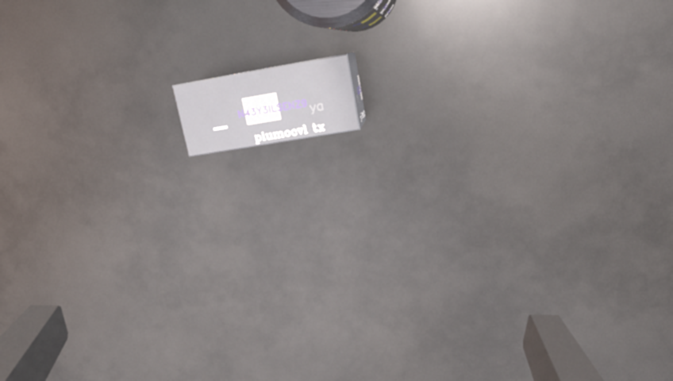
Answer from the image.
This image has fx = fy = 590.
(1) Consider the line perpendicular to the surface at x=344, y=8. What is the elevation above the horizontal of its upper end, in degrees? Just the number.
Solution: 90
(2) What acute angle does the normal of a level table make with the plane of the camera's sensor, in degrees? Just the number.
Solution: 74
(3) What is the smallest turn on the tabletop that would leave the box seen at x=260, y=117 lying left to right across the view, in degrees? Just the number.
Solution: 10
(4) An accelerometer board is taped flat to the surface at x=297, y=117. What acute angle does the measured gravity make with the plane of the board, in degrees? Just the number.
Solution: 90
